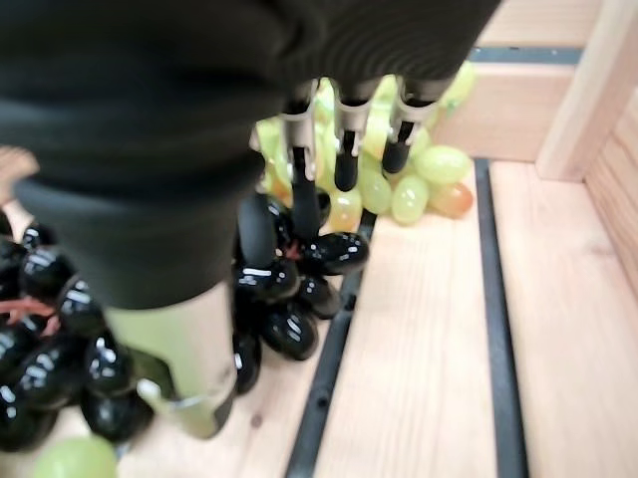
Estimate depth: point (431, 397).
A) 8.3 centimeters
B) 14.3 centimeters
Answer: B) 14.3 centimeters
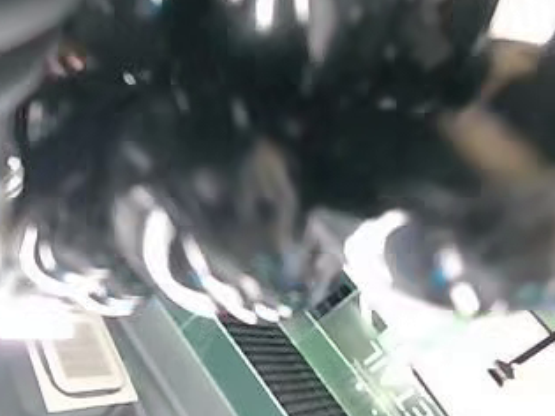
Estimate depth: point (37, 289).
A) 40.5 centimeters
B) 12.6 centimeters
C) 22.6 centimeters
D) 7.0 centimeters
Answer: B) 12.6 centimeters
